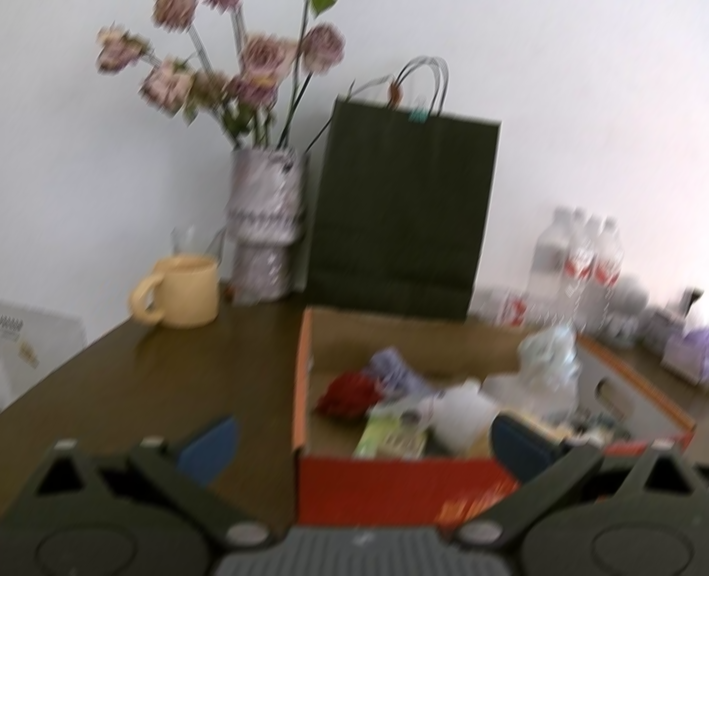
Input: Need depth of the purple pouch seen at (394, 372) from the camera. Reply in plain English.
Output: Depth: 0.377 m.
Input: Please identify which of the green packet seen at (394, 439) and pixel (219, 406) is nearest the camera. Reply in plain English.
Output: Looks like the green packet seen at (394, 439).
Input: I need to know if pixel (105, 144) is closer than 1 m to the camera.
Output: yes
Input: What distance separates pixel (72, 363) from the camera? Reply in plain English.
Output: Maybe 0.362 m.
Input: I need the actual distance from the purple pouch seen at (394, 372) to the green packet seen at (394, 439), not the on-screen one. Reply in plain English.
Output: 0.105 m or so.
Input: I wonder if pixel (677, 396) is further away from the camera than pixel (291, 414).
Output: yes
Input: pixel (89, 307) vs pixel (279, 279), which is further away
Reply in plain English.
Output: Farther: pixel (89, 307)
